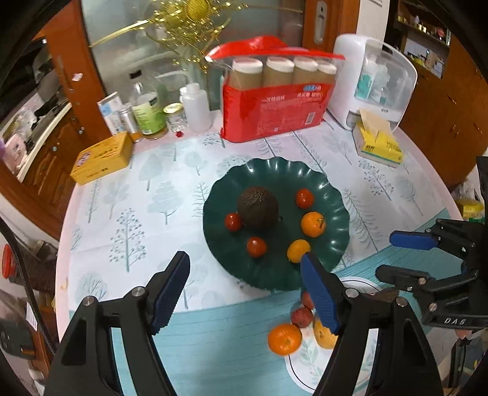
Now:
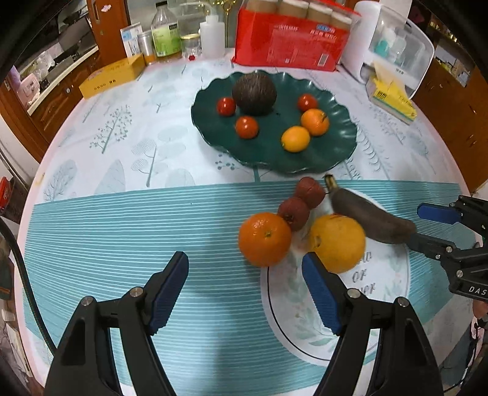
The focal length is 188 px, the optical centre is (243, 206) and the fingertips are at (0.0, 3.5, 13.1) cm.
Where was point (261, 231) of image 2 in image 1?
[283, 340]
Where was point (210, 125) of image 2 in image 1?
[224, 248]
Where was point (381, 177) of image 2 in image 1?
[370, 252]
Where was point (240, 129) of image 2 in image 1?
[251, 251]
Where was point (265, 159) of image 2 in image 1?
[275, 275]
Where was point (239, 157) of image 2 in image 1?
[254, 279]
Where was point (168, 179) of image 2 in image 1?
[203, 302]
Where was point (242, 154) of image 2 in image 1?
[256, 275]
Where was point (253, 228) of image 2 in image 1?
[277, 341]
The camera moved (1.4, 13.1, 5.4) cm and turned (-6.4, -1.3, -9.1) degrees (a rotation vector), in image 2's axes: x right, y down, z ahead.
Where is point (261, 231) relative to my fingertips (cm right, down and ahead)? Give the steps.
Match in image 1: (283, 340)
Lens distortion: too large to triangulate
Depth: about 14.5 cm
Right of the camera = (x - centre x) * depth / focal length = (261 - 243) * 14.5 / 188 = 1.4 cm
Down from the camera = (y - centre y) * depth / focal length = (231 - 206) * 14.5 / 188 = 1.9 cm
Offset = (right, down, depth) - fingertips = (1.4, 1.9, 14.5) - (0.0, 3.5, 13.1) = (1.4, -1.6, 1.4) cm
Is that point where the fingertips would close? no
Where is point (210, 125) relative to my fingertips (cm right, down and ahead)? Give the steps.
Match in image 1: (224, 248)
Lens distortion: too large to triangulate
Depth: about 22.4 cm
Right of the camera: about -4.2 cm
Down from the camera: about -10.5 cm
Offset = (right, down, depth) - fingertips = (-4.2, -10.5, 22.4) - (0.0, 3.5, 13.1) = (-4.2, -14.0, 9.3) cm
Is that point where the fingertips would close? no
